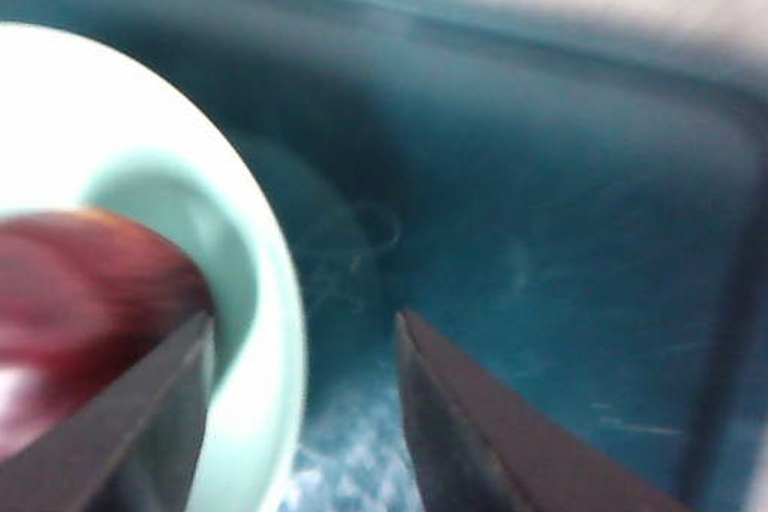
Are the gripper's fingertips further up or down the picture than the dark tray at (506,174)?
down
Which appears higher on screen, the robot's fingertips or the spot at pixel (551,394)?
the robot's fingertips
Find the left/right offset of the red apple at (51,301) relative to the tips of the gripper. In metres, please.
0.050 m to the left
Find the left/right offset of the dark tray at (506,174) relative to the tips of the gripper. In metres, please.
0.052 m to the right
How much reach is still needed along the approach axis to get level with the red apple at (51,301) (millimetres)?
10 mm
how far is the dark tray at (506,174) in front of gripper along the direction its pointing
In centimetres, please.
5.8 cm
